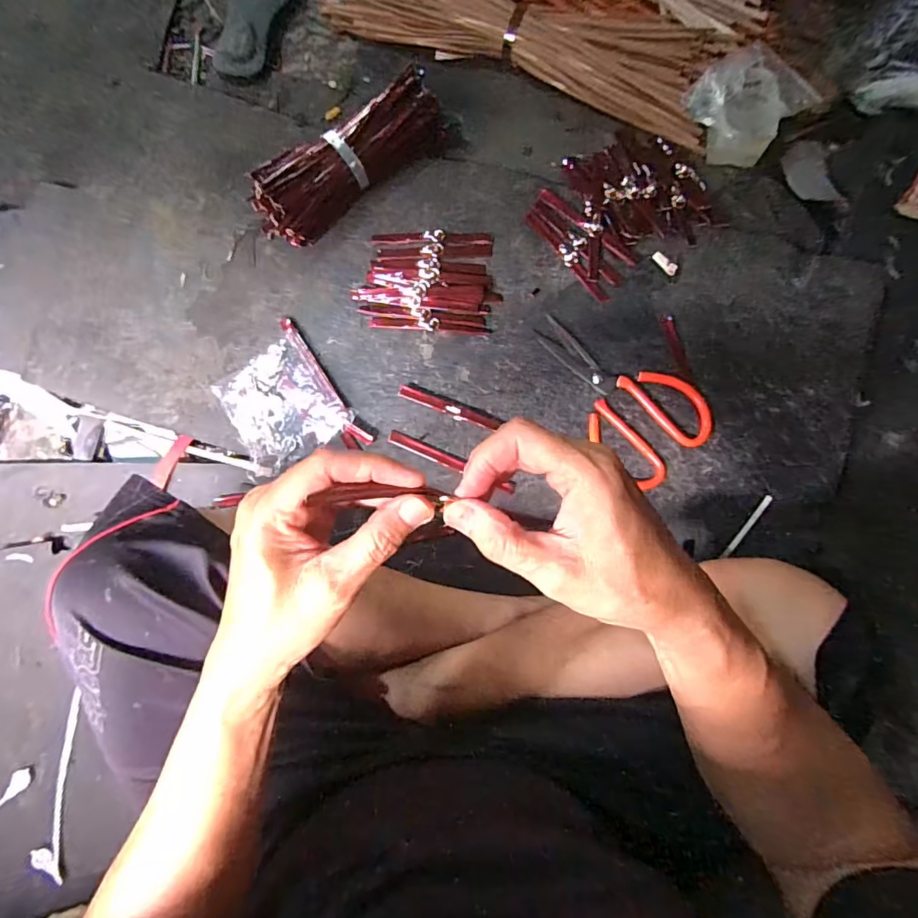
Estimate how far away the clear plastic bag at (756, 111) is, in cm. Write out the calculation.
Edge pixels: (705, 163), (800, 76)
Physical size: about 15.9 cm
Size in the image = sqrt((800 - 705)^2 + (163 - 76)^2) = 129 px
Focal length: about 490 px
Distance from the camera = focal length * physical size / size in the image = 490 * 15.9 / 129 = 60.4 cm
